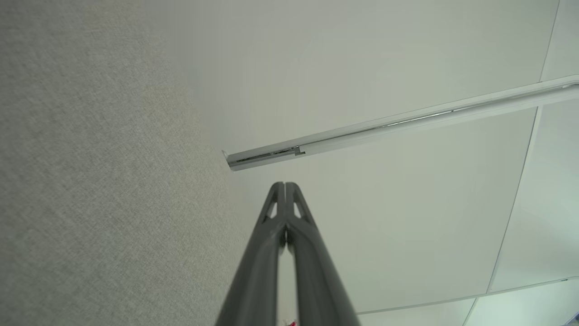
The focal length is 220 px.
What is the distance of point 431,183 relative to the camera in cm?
81.0

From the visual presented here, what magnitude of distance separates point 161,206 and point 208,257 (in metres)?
0.094

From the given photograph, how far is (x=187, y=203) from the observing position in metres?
0.258

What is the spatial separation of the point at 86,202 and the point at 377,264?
1114 millimetres

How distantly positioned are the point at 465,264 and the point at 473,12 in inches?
41.25

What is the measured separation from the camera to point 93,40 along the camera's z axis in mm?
184

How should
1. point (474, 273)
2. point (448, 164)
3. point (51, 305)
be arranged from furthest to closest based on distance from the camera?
point (474, 273)
point (448, 164)
point (51, 305)

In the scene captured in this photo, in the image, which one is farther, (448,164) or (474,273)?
(474,273)

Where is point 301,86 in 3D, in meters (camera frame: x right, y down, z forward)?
(0.030, -0.254, 0.655)

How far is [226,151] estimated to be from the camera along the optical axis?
75.9 centimetres

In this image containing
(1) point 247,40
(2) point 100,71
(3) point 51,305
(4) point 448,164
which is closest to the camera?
(3) point 51,305

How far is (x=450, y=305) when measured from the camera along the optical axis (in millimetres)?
1179

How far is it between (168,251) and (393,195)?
2.645 feet

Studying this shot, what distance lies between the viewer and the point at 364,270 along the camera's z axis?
3.459 ft

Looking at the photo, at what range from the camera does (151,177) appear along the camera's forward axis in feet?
0.700

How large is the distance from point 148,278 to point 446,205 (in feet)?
3.270

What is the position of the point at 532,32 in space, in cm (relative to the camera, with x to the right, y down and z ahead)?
(65.8, -38.3, 56.4)

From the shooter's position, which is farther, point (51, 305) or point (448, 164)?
point (448, 164)

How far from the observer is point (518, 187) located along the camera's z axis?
32.03 inches

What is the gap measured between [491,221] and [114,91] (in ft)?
4.103

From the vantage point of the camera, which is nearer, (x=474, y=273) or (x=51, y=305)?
(x=51, y=305)

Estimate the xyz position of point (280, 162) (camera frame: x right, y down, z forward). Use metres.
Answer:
(-0.036, -0.035, 0.771)

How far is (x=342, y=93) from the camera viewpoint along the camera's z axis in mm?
668
